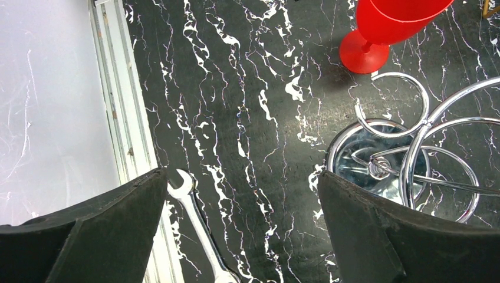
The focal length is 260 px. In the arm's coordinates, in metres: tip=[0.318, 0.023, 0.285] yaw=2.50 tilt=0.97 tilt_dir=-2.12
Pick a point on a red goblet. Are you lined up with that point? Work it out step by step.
Red goblet: at (391, 20)
Where the gripper would land if it went straight down: (265, 169)
Error right in the image ≈ 0.132 m
Error up in the image ≈ 0.145 m
Image right, in the arm's axes = (cos(yaw), sin(yaw)) = (cos(2.50), sin(2.50)) = (-0.801, 0.598)
Image up, in the arm's axes = (-sin(yaw), cos(yaw)) = (-0.598, -0.801)
Move = error right * image right + error up * image up = 0.132 * (-0.801, 0.598) + 0.145 * (-0.598, -0.801) = (-0.192, -0.037) m
Target = tip + move = (0.318, 0.023) + (-0.192, -0.037) = (0.126, -0.014) m
Length of the move = sqrt((-0.192)^2 + (-0.037)^2) = 0.196 m
Lined up (within 0.02 m)? 0.196 >= 0.02, so no
